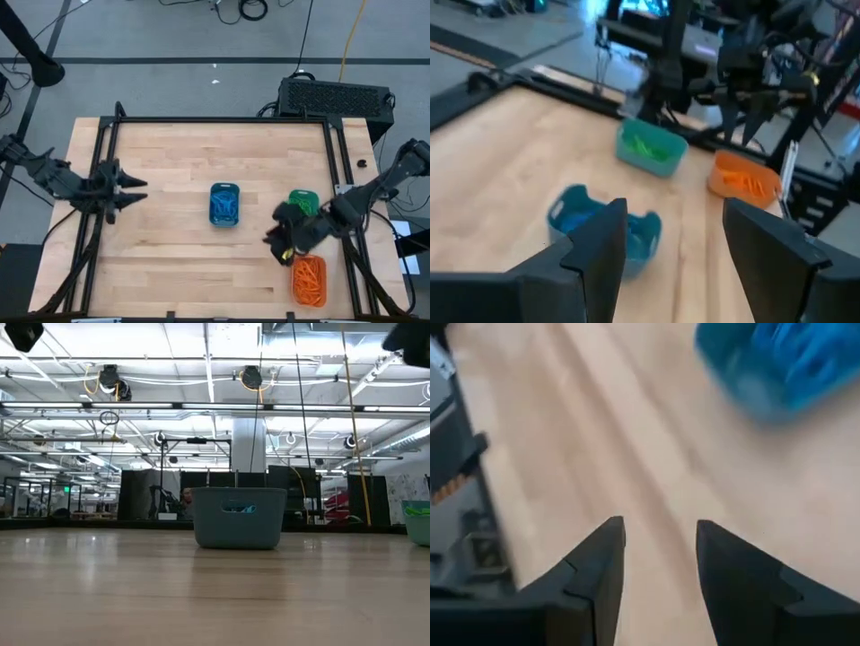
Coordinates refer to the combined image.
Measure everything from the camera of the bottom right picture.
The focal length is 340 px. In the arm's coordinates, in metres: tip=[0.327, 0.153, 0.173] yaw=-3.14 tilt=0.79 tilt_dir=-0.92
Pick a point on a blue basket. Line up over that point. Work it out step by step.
Blue basket: at (819, 346)
Spot straight below the gripper: (767, 546)
Error right in the picture ≈ 0.053 m
Error up in the picture ≈ 0.141 m
Picture right, in the arm's axes = (cos(yaw), sin(yaw)) = (cos(-3.14), sin(-3.14)) = (-1.000, -0.002)
Picture up, in the arm's axes = (-sin(yaw), cos(yaw)) = (0.002, -1.000)
Move = error right × picture right + error up × picture up = 0.053 × (-1.000, -0.002) + 0.141 × (0.002, -1.000) = (-0.053, -0.141) m
New position = tip + move = (0.327, 0.153) + (-0.053, -0.141) = (0.274, 0.012) m
Length of the move = √((-0.053)² + (-0.141)²) = 0.151 m
Lined up to begin with (within 0.02 m)? 0.151 ≥ 0.02, so no
